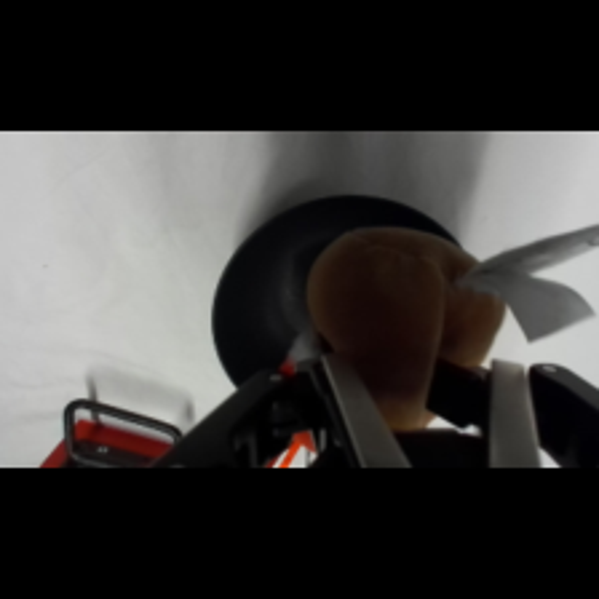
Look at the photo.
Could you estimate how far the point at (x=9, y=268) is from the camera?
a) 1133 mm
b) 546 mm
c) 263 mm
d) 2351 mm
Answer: c
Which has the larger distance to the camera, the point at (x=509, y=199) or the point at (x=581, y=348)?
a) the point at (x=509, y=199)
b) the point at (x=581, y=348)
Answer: b
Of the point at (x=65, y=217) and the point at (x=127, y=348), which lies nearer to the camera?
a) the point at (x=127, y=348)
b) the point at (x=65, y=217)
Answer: b
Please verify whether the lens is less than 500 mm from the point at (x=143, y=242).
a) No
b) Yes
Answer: b
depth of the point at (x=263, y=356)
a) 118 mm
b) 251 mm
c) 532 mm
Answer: b
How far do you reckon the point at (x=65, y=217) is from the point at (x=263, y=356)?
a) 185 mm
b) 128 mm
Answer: a
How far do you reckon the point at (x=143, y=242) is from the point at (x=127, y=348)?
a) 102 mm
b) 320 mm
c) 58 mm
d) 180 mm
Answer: a
